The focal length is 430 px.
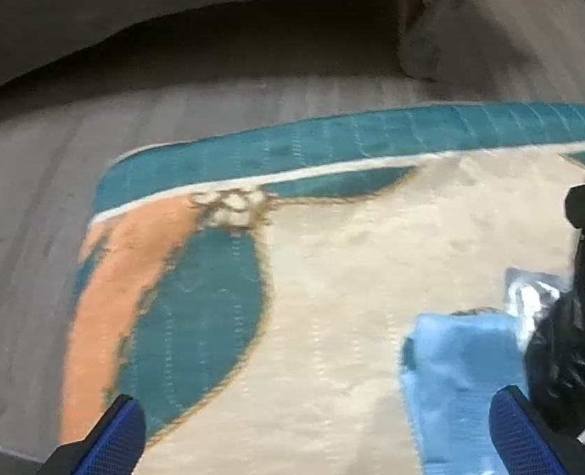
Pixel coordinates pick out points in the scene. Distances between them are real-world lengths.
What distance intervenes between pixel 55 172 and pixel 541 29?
40.73 inches

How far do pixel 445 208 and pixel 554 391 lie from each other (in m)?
0.125

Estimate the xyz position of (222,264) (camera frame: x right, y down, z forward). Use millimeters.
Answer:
(-39, 14, 236)

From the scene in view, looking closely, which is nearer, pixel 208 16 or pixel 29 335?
pixel 29 335

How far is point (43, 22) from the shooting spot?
0.690m

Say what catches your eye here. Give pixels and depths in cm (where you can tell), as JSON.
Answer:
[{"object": "blue face mask", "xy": [448, 394], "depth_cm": 16.2}, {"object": "patterned rug", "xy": [320, 339], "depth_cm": 20.8}, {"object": "crinkled clear wrapper", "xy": [529, 304]}]

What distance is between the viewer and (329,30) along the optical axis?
0.795 metres

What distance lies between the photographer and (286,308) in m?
0.219

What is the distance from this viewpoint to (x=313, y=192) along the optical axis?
252mm

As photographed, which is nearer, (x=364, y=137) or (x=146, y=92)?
(x=364, y=137)

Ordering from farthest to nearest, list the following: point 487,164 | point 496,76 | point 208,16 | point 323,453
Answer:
point 208,16 → point 496,76 → point 487,164 → point 323,453

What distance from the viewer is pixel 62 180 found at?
65.8 centimetres

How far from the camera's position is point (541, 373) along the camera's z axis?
0.151 meters

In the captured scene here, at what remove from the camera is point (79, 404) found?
0.650 feet

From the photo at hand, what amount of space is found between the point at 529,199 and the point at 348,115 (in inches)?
5.11

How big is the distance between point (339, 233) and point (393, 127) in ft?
0.284

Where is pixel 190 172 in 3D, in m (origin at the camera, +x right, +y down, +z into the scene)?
(-0.065, -0.042, 0.269)

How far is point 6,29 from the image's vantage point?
2.275 ft
